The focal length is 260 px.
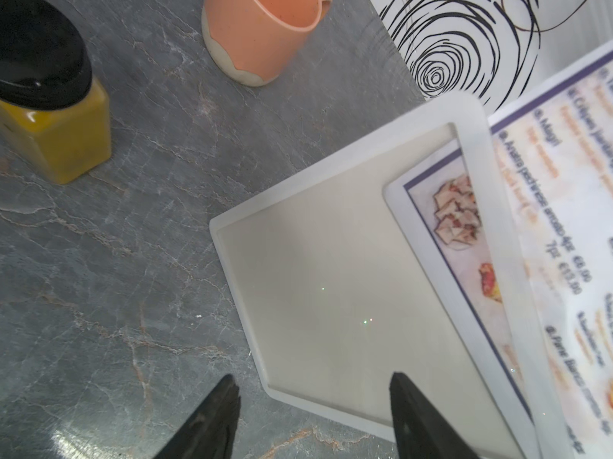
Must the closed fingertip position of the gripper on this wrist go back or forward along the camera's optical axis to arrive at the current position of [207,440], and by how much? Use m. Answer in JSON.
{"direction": "back", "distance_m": 0.028}

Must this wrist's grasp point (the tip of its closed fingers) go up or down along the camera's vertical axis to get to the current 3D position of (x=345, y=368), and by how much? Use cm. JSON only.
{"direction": "down", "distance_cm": 4.2}

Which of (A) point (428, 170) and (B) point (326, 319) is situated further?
(B) point (326, 319)

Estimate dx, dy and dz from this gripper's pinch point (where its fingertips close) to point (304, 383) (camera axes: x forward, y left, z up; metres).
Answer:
(0.117, 0.004, -0.068)

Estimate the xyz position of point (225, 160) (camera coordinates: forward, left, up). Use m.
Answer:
(0.263, 0.081, 0.065)

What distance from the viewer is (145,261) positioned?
21.1 cm

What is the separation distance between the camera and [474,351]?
127 millimetres

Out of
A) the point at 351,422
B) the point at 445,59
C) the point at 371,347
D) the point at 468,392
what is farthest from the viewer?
the point at 445,59

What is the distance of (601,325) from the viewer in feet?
0.351

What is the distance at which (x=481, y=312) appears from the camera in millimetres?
122

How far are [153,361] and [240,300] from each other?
78 mm

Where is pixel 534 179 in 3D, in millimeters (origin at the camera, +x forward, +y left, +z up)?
(108, -98, 20)

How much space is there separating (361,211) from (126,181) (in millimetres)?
190

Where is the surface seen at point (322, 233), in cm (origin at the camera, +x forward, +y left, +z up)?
(17.1, -1.1, -0.2)

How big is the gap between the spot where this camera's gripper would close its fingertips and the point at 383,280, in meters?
0.074

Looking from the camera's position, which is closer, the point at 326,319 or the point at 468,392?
the point at 468,392

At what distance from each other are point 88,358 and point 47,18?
0.188 meters

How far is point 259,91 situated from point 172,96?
3.80 inches

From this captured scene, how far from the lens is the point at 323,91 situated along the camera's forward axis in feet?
1.182

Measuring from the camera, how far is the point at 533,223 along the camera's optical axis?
109 mm

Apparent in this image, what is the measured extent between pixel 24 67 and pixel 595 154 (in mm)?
237

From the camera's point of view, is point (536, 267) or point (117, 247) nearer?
point (536, 267)

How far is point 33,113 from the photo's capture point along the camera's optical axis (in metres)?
0.120

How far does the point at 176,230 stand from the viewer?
0.227 meters

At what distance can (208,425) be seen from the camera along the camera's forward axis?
0.220 feet

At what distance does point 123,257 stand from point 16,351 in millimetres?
76

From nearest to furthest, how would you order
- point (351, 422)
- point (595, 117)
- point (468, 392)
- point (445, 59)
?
point (595, 117) → point (468, 392) → point (351, 422) → point (445, 59)
